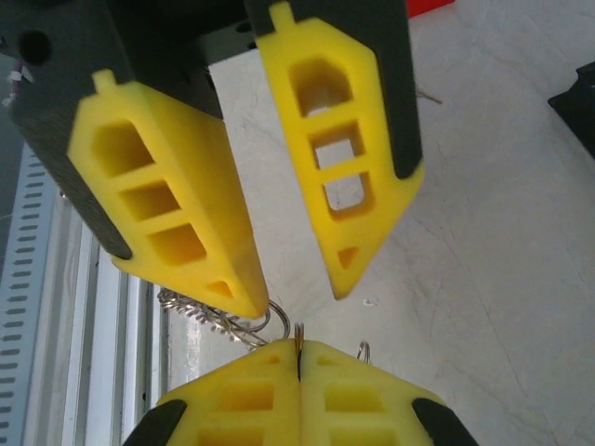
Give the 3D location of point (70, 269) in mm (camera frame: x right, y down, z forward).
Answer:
(-197, 40, 321)

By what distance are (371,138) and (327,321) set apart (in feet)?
0.785

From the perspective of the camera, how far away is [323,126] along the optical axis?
6.9 cm

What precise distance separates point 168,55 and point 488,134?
322 millimetres

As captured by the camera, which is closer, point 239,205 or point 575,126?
point 239,205

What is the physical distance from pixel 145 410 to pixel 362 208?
283 millimetres

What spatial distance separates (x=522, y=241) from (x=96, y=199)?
1.047 ft

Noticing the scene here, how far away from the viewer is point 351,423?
0.059m

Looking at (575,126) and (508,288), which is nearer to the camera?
(508,288)

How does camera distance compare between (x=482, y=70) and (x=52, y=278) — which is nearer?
(x=52, y=278)

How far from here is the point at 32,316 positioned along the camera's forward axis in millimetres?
311

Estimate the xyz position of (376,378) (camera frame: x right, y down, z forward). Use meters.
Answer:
(0.016, 0.030, 0.072)

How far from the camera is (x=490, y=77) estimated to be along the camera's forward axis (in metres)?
0.347

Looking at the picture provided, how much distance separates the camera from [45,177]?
1.150 ft

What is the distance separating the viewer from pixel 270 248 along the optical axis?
0.312 metres

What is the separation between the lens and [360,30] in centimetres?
6.2

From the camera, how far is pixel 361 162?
73 mm

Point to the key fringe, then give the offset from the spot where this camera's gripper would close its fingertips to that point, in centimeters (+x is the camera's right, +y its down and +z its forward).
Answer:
(200,311), offset (-7.7, 3.6, 20.5)
